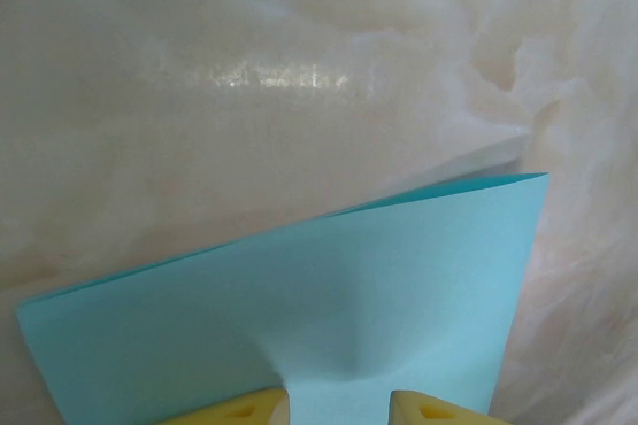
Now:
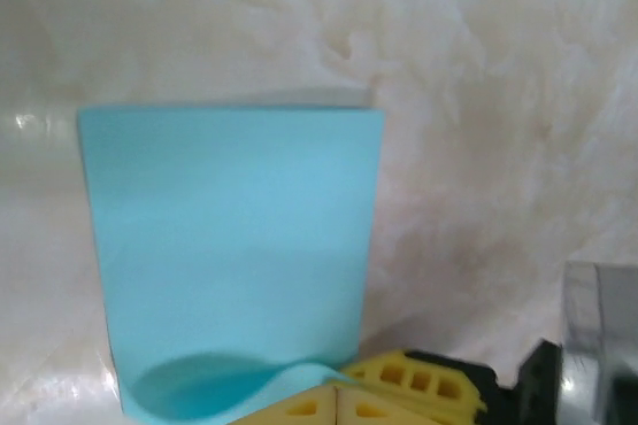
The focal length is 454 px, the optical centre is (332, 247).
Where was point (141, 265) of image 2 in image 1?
out of view
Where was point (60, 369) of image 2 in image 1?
out of view
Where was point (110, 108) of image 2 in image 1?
[108, 274]
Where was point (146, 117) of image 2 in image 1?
[174, 271]
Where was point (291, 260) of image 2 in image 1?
hidden
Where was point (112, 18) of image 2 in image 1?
[87, 115]
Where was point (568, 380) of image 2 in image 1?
moved
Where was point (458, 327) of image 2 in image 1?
[593, 392]
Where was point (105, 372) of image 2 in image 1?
out of view
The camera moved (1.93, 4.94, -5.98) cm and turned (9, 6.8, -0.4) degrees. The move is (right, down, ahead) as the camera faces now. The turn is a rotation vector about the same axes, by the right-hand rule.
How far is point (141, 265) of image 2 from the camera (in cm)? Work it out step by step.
Same point in image 1: out of view, so can't triangulate
Estimated depth ≈ 13.4 cm
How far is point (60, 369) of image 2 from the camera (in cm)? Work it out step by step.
Same point in image 1: out of view, so can't triangulate
Estimated depth ≈ 12.8 cm
